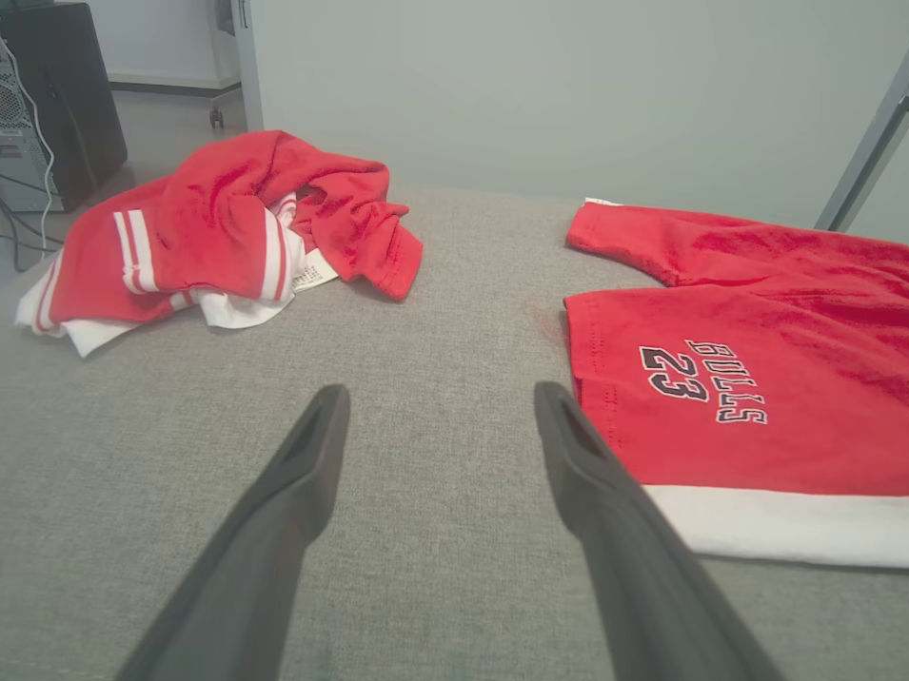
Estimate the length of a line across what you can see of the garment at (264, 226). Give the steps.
Actual span ≈ 20.4 cm
Edges: (53, 265), (391, 204)
Span in the image = sqrt((391 - 53)^2 + (265 - 204)^2) = 343 px
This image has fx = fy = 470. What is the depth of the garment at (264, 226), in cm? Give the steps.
Distance = focal length * actual span / span in the image = 470 * 20.4 / 343 = 28.0 cm
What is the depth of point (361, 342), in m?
0.257
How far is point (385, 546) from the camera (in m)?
0.178
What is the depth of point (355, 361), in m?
0.246
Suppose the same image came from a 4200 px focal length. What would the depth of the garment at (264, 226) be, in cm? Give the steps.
Distance = focal length * actual span / span in the image = 4200 * 20.4 / 343 = 249.8 cm
